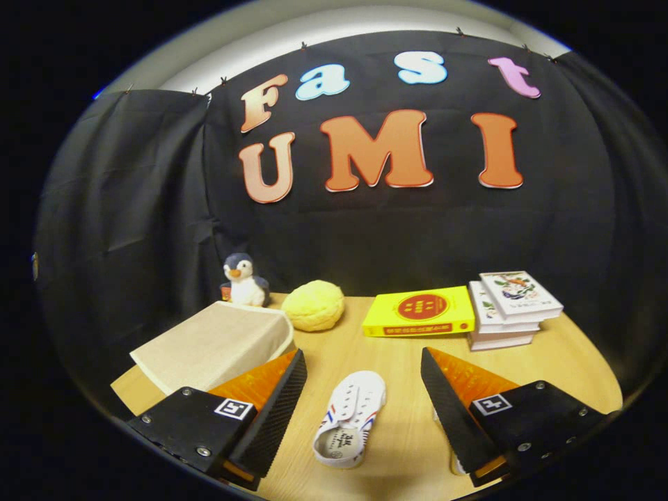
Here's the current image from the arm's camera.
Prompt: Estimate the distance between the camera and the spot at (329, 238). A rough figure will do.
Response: 31 in

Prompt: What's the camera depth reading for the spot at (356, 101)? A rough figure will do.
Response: 25 in

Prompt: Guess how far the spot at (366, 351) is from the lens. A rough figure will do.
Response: 17 in

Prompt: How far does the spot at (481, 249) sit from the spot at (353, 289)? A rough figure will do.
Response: 18 in

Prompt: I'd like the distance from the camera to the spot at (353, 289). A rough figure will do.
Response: 31 in

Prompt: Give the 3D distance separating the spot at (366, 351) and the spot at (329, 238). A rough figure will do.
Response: 18 in

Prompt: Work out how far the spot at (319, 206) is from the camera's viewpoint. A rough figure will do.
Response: 30 in

